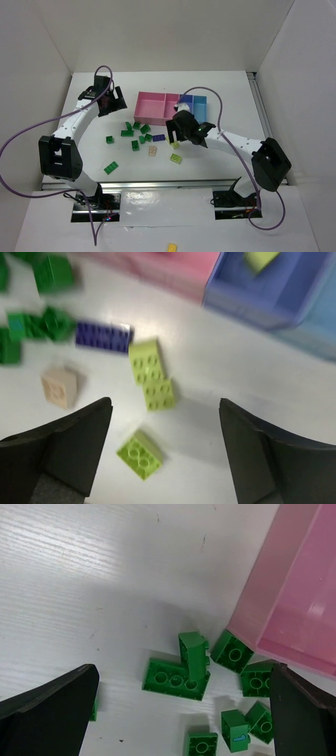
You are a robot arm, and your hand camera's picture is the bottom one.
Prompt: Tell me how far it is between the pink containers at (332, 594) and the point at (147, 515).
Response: Roughly 20.4cm.

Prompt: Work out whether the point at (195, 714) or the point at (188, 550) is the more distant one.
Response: The point at (195, 714).

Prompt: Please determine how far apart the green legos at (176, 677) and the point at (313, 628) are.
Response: Roughly 15.5cm.

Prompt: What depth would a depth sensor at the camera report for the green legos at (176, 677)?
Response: Roughly 28.8cm.

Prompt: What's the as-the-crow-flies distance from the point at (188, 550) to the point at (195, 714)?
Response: Roughly 17.2cm.

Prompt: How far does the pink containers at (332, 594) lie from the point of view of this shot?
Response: Roughly 29.4cm.

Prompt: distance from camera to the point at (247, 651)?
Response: Roughly 27.9cm.

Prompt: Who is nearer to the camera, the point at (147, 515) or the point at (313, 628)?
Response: The point at (147, 515).

